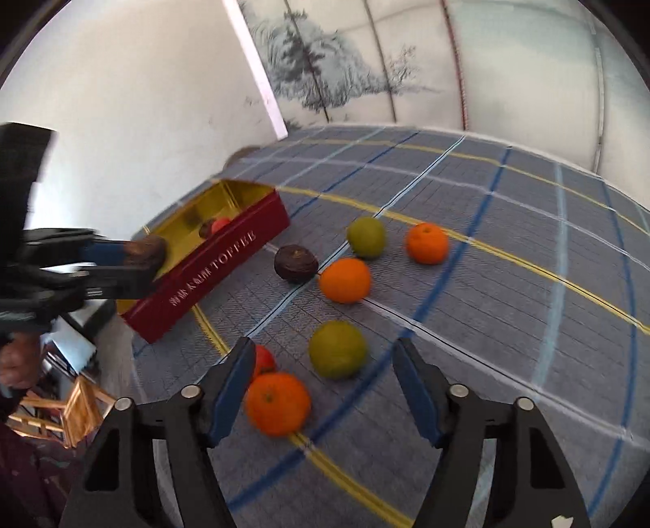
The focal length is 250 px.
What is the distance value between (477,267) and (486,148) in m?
0.327

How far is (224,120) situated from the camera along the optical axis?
1.458m

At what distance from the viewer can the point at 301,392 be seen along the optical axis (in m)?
0.133

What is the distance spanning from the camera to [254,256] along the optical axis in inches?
11.00

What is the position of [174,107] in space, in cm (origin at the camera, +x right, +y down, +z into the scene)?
(-100.5, -114.4, 118.2)

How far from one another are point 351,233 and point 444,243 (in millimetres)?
81

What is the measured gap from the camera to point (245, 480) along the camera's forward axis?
11.7 centimetres

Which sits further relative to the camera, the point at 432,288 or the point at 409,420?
the point at 432,288

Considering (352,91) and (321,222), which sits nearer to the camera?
(321,222)

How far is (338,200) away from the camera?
31.7 centimetres

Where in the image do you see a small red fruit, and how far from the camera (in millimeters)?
[263,360], 157 millimeters

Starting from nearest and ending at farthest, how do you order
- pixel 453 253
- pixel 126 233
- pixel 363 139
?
pixel 453 253 < pixel 363 139 < pixel 126 233

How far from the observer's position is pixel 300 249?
0.229m

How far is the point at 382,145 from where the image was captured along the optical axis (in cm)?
43.6

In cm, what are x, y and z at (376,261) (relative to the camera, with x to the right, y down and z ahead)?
(4.9, -1.4, 22.3)

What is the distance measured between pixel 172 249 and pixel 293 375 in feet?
1.063

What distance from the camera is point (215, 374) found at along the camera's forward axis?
0.083 metres

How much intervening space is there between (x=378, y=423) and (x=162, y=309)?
231 mm
